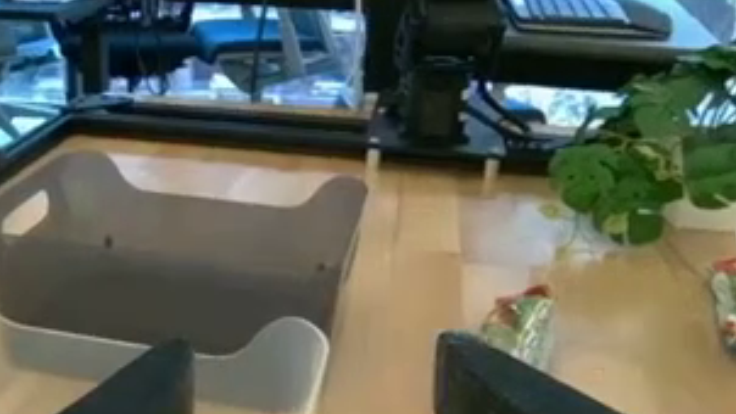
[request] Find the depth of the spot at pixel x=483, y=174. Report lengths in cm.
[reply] About 75.3 cm
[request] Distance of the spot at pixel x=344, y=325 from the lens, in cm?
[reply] About 48.1 cm
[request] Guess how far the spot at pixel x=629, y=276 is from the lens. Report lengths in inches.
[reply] About 22.8 in
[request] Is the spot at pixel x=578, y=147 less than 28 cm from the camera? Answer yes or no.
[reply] No
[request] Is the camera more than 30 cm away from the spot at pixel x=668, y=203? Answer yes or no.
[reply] Yes
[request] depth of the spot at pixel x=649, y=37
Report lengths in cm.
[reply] About 104.4 cm
